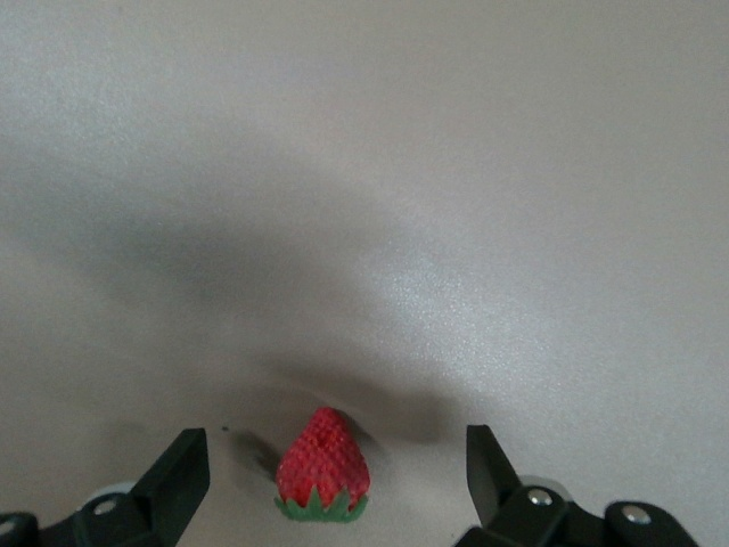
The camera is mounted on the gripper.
The strawberry is approximately 2.9 centimetres in width.
